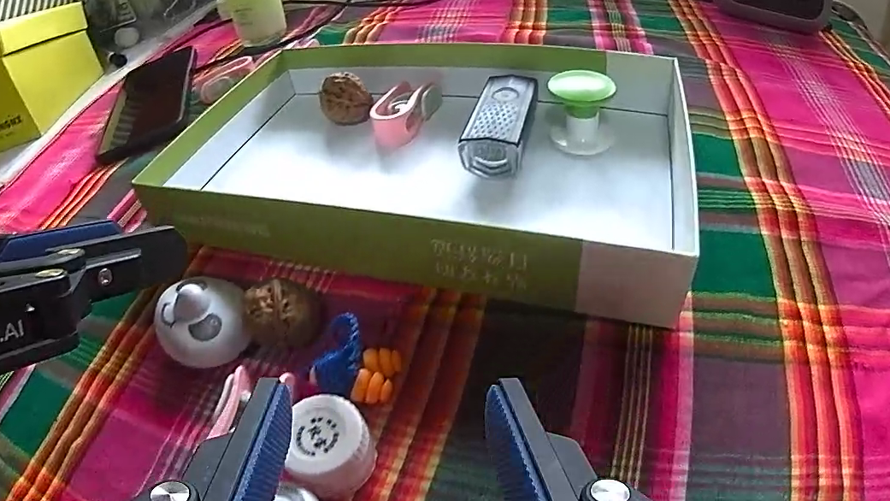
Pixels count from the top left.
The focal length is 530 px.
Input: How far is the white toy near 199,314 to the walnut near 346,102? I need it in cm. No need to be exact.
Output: 15 cm.
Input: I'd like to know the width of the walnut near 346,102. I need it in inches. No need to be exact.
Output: 1 in.
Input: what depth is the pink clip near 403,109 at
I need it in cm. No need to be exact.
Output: 26 cm.
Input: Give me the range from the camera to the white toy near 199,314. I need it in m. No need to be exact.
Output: 0.19 m.
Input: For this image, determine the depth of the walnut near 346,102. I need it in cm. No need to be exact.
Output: 28 cm.
